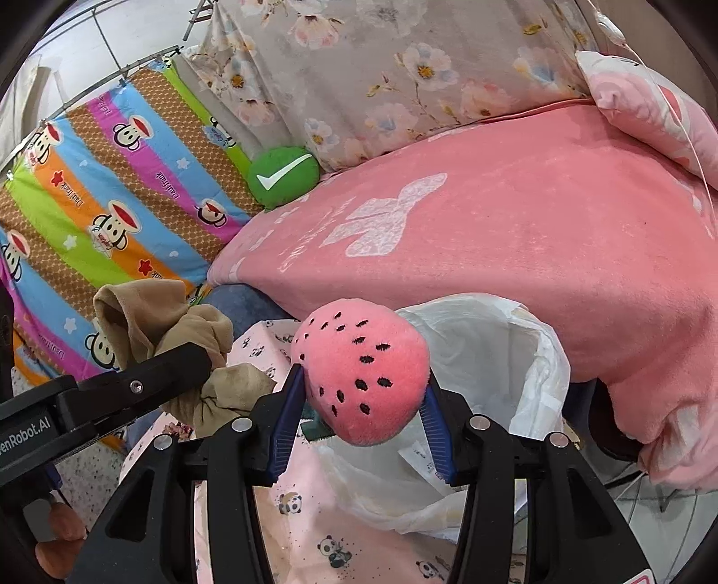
Relative to the white trash bag at (493, 359), which way is the pink strawberry plush in the photo: right or left?

left

Is the pink strawberry plush narrow enough for a 3cm grip? Answer yes or no.

no

When the white trash bag at (493, 359) is moved over to the pink strawberry plush, does it end up farther from the camera or closer to it?

closer

